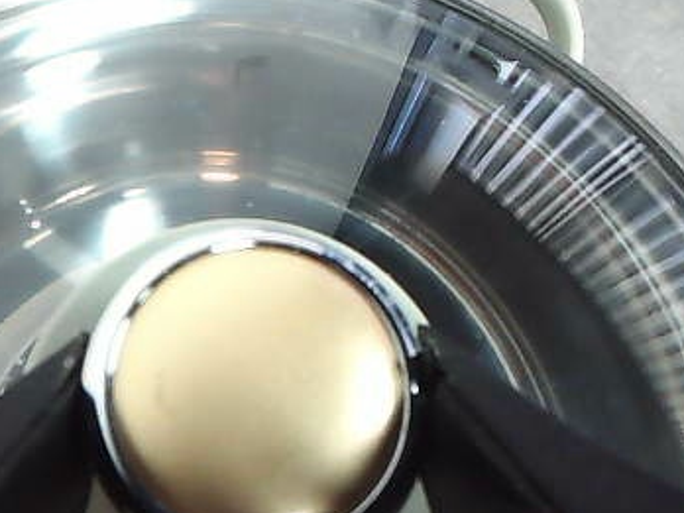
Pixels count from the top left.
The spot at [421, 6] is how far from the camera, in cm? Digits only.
21.7

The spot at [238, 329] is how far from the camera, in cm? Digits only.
11.0

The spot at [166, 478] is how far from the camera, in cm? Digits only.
10.3

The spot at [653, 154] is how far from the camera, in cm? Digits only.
21.0

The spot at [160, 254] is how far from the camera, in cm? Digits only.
11.4

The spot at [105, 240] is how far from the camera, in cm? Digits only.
22.9

